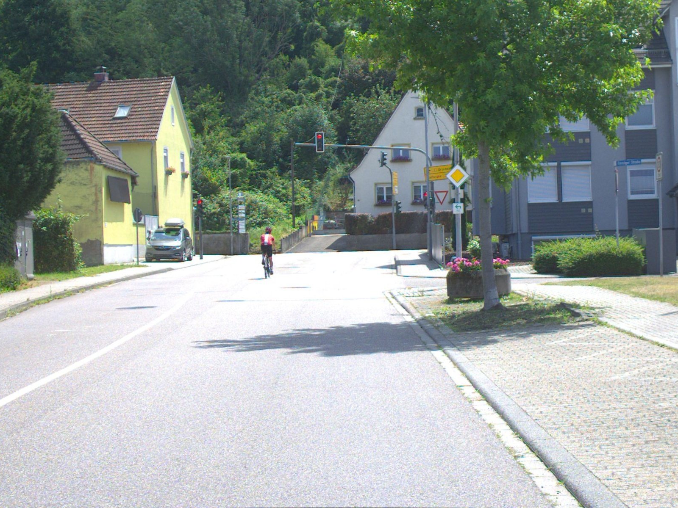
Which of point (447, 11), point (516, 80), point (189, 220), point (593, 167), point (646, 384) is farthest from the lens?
point (189, 220)

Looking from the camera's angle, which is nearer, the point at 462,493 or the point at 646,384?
the point at 462,493

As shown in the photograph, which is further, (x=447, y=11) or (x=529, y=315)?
(x=447, y=11)

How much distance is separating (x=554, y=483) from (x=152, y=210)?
54.1 metres

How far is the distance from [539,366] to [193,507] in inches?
304

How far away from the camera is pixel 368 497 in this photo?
8386mm

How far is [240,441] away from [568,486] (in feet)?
9.15

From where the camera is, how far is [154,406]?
41.1 feet

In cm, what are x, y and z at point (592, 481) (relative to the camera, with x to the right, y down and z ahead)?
(149, 133, 856)

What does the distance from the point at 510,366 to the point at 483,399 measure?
2.39 m

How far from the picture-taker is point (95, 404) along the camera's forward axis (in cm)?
1271

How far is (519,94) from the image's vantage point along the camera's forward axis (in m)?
20.8

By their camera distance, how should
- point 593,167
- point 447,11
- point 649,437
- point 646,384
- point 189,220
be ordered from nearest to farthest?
point 649,437 < point 646,384 < point 447,11 < point 593,167 < point 189,220

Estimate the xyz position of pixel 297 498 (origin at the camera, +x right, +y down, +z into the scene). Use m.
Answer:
(-0.23, 1.38, 8.23)

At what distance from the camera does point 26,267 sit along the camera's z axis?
3976 cm

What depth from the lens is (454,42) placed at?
21.5 m

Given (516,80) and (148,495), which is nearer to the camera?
(148,495)

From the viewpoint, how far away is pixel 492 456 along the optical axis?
32.1 ft

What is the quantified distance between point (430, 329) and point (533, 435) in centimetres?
1078

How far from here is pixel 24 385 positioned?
1456 cm

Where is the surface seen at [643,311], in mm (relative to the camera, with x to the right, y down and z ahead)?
(4358, 816, 20785)

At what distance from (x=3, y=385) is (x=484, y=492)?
24.6ft

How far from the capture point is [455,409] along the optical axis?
12301 millimetres
